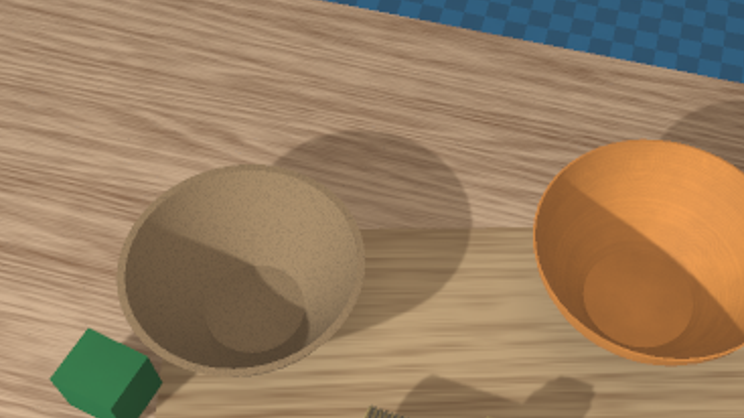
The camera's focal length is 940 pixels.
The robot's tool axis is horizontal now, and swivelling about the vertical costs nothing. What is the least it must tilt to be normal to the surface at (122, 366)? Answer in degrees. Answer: 90°.
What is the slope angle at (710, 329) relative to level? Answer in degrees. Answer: 53°.
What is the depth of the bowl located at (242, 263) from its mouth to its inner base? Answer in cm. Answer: 5.3 centimeters.
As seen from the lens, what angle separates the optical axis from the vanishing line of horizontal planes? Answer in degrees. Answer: 56°.
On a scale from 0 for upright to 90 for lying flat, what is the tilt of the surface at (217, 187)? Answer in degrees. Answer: 26°.
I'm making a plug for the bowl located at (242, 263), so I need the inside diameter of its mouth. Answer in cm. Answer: 13.0 centimeters.
